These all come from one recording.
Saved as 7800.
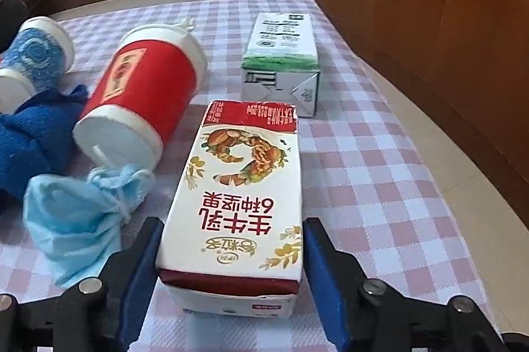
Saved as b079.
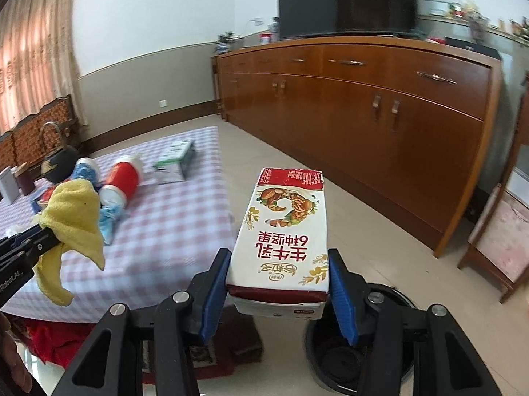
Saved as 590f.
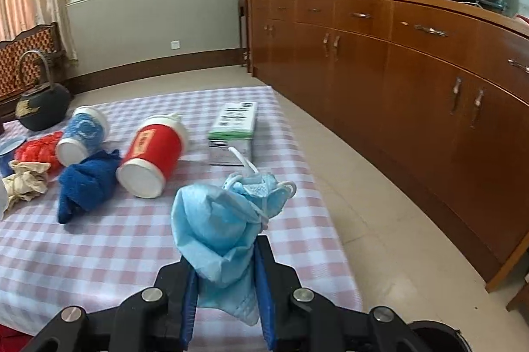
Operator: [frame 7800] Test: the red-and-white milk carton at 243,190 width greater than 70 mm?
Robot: No
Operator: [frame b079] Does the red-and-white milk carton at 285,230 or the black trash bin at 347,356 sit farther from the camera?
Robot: That would be the black trash bin.
